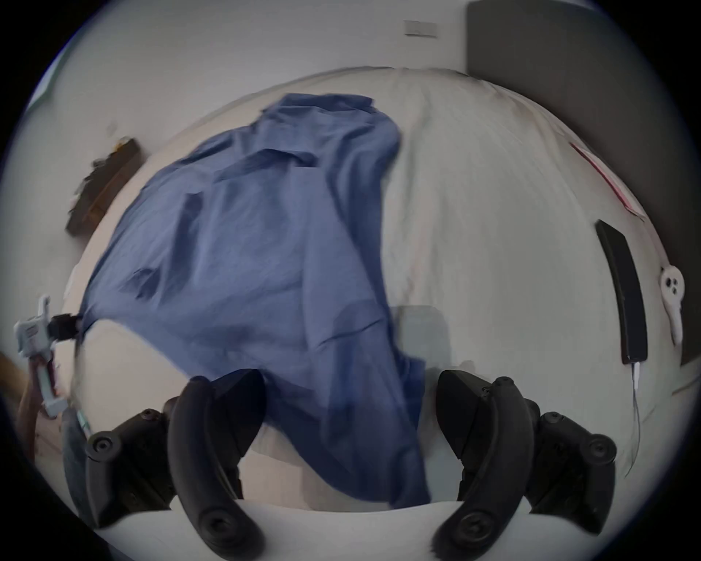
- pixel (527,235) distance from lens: 11.7 cm
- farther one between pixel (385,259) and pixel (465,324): pixel (385,259)
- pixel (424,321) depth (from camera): 11.1 cm
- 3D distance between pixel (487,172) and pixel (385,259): 13.7 cm
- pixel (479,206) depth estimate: 13.5 cm
